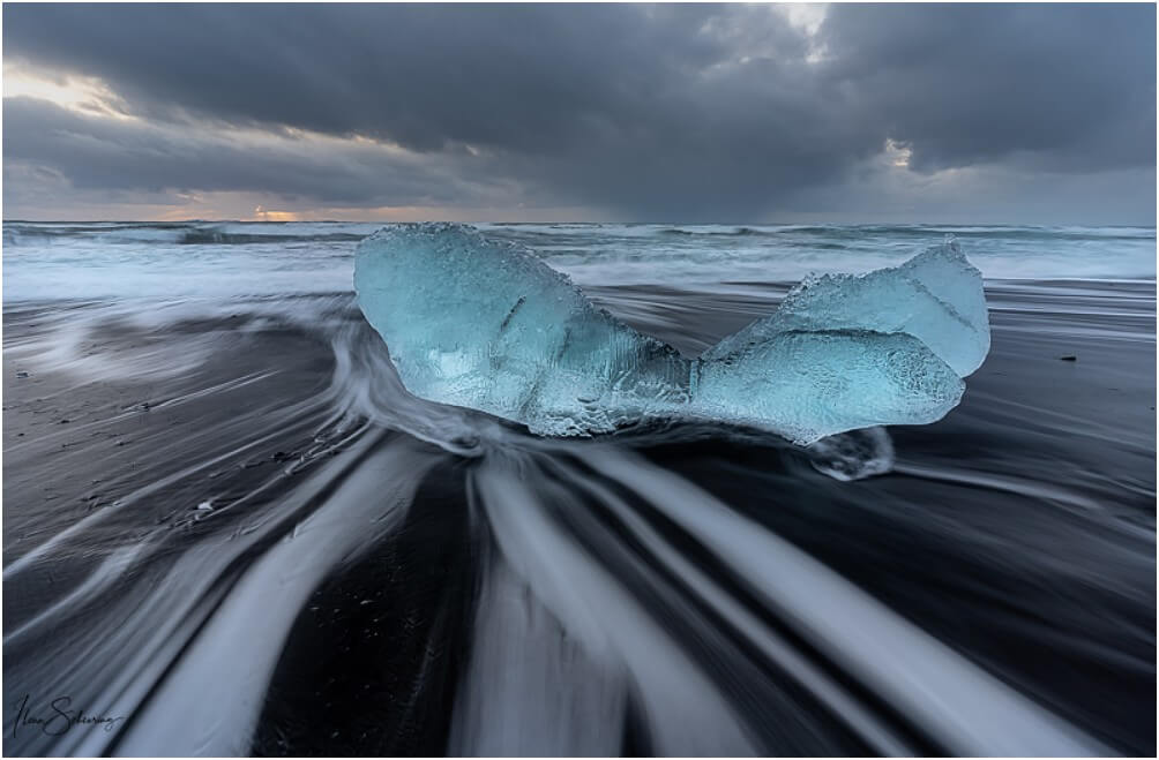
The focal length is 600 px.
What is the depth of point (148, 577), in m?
0.760
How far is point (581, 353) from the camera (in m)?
1.160
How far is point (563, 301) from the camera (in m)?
1.176
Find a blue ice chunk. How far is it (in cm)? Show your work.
Location: (633, 376)
Endpoints: (368, 321), (976, 362)
Size in pixels = sqrt((976 - 368)**2 + (362 - 321)**2) = 609 px
Physical size ~ 120.0 cm
Depth = focal length * physical size / size in pixels = 600 * 120.0 / 609 = 118.2 cm
